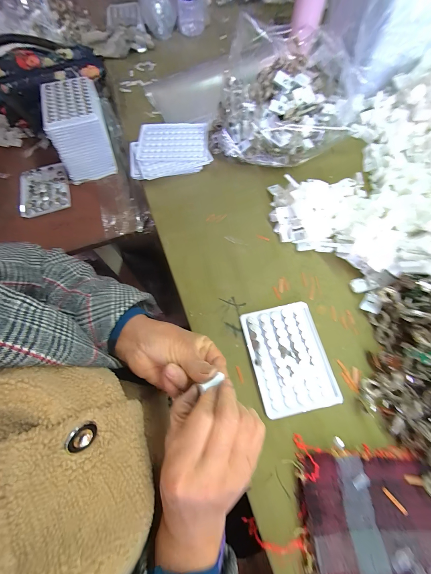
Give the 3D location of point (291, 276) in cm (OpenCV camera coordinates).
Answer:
(11.4, -1.5, 34.7)

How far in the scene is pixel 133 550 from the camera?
18.0cm

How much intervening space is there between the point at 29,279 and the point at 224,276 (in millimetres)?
247

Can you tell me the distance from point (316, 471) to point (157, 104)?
708mm

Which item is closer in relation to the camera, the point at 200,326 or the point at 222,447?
the point at 222,447

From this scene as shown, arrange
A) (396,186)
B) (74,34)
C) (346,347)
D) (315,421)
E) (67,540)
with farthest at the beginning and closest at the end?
(74,34) → (396,186) → (346,347) → (315,421) → (67,540)

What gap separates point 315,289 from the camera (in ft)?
1.114

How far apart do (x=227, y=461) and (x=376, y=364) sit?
23.3 cm

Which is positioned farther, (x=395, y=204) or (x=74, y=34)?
(x=74, y=34)

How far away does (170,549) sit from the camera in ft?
0.614

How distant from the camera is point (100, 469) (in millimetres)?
185

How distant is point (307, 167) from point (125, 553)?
1.793ft

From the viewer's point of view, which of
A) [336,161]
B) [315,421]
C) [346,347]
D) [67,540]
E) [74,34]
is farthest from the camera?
[74,34]

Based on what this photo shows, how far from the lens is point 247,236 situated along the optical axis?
1.235ft

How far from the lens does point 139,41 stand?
23.04 inches

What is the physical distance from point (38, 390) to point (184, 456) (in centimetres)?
11.9

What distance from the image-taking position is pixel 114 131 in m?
0.462

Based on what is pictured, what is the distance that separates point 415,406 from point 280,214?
0.297 m

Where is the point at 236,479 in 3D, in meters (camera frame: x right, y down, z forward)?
(0.016, 0.146, 0.176)

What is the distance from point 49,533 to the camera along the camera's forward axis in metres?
0.158

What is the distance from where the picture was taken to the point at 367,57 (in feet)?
1.404

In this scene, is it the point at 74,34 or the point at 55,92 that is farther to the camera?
the point at 74,34

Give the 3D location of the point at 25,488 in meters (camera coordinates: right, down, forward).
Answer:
(-0.129, 0.137, 0.158)
